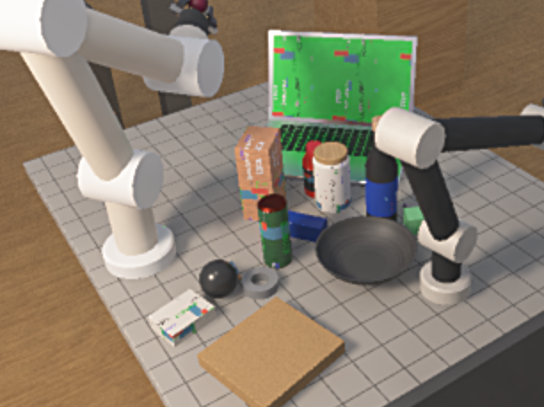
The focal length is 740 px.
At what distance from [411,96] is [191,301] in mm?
719

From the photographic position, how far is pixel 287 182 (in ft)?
5.14

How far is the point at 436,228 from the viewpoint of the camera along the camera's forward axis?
1137 mm

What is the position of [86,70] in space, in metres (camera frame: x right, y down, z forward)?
(-0.272, -0.196, 1.105)

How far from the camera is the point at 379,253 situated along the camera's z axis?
53.04 inches

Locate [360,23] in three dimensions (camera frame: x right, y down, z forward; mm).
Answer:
(343, -699, 2850)

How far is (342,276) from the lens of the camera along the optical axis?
1.30 metres

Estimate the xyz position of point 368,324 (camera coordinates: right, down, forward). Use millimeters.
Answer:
(158, 197, 1214)

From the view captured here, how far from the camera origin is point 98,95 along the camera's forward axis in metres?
1.14

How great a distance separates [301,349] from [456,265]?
0.939 ft

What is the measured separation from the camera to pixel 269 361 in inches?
44.79

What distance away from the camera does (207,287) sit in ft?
4.14

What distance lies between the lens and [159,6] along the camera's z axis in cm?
248.6

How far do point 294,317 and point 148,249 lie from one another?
31.7cm

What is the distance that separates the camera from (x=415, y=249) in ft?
4.23
